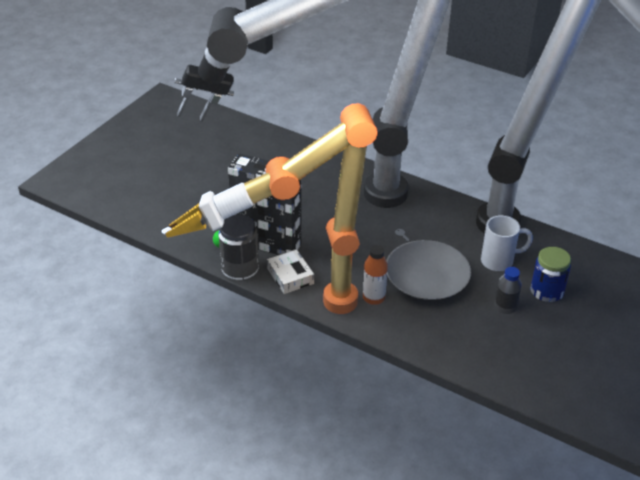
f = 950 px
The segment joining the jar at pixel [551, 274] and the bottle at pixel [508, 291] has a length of 0.1 m.
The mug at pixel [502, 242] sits 2.1 m from the camera.
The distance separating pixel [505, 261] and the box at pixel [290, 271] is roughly 0.5 m.
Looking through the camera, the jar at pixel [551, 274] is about 2.0 m away.
